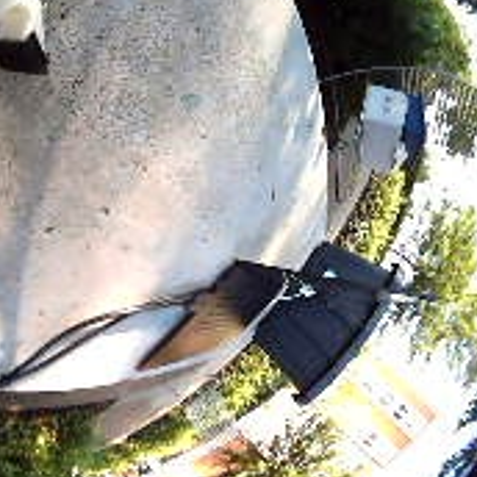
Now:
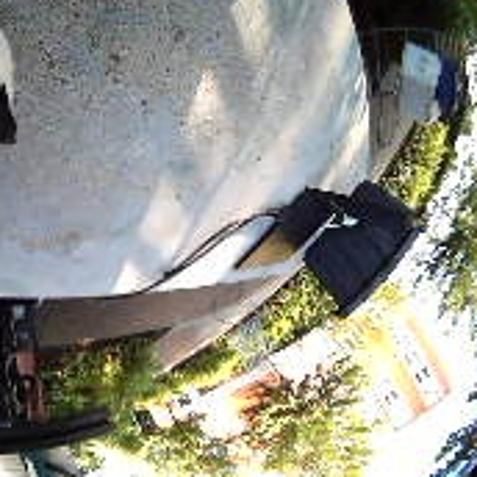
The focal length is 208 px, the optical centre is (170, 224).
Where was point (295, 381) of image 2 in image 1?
[264, 443]
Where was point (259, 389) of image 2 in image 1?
[225, 456]
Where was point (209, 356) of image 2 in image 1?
[166, 425]
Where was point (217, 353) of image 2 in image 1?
[175, 422]
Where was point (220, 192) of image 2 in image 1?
[32, 275]
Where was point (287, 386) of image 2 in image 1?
[255, 451]
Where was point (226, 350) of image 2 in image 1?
[184, 420]
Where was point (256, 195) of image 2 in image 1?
[129, 279]
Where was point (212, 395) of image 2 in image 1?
[173, 463]
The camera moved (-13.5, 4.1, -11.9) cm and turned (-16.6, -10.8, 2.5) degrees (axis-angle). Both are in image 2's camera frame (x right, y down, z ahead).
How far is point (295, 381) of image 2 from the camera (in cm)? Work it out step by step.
In image 1: (264, 443)
Lens distortion: too large to triangulate
Depth by eye ≈ 367.2 cm
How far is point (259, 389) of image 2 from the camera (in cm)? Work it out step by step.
In image 1: (225, 456)
Lens distortion: too large to triangulate
Depth by eye ≈ 420.5 cm
